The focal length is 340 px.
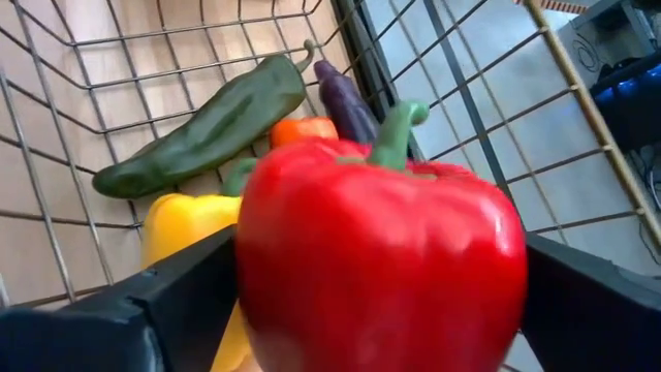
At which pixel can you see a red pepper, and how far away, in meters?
[382, 238], 0.075 meters

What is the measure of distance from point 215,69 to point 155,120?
0.182ft

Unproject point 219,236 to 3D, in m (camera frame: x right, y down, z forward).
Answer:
(-0.031, 0.014, 0.095)

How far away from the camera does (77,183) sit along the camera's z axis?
171mm

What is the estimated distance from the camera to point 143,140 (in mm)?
197

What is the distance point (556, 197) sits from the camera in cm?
145.6

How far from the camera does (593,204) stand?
1562mm

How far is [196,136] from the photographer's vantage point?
0.580ft

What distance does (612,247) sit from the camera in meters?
1.539

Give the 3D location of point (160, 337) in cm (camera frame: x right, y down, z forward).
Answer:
(-3.3, 3.0, 6.6)

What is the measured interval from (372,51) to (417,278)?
24.2cm

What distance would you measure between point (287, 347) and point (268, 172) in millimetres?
44

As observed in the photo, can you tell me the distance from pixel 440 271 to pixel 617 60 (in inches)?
109.75

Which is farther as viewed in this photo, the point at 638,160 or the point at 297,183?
the point at 638,160

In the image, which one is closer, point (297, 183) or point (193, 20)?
point (297, 183)

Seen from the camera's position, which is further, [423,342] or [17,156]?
[17,156]

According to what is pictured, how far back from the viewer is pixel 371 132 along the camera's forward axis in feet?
0.702

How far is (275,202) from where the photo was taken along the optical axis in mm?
83
